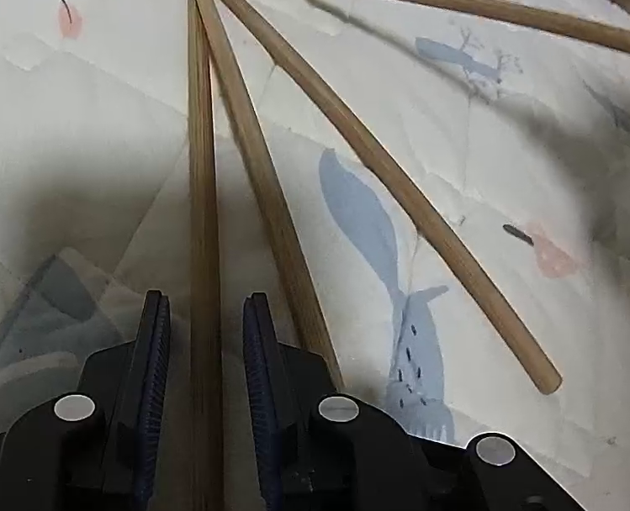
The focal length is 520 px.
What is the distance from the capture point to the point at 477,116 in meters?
0.201

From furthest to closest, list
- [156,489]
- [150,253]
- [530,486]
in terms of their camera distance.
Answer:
[150,253]
[156,489]
[530,486]

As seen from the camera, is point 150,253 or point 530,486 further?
point 150,253

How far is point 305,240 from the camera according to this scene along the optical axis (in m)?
0.147

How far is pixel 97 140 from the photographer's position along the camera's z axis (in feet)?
0.474

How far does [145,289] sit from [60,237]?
0.028 m

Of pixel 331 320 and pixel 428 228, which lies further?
pixel 428 228

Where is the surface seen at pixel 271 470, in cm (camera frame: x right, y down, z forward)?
(-0.6, 3.4, 7.8)

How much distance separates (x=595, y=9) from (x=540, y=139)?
21.5 cm

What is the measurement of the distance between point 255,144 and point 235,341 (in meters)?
0.062

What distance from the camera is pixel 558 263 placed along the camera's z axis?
0.567ft

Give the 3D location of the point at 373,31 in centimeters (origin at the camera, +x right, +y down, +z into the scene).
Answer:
(2.8, -9.6, 21.2)

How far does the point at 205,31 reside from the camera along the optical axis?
18.0cm

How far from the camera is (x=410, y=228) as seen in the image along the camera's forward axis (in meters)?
0.160

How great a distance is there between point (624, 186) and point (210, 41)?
0.195m

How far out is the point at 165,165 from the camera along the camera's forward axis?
0.485 feet

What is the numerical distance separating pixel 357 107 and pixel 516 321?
0.304ft

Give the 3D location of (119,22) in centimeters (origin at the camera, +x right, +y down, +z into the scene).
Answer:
(-7.3, -8.9, 17.3)

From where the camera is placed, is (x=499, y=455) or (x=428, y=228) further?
(x=428, y=228)

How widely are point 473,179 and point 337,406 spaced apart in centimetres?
12.1

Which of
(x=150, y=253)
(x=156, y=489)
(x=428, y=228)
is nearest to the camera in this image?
(x=156, y=489)

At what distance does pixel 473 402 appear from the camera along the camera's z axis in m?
0.137

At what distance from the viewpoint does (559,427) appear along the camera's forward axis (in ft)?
0.461
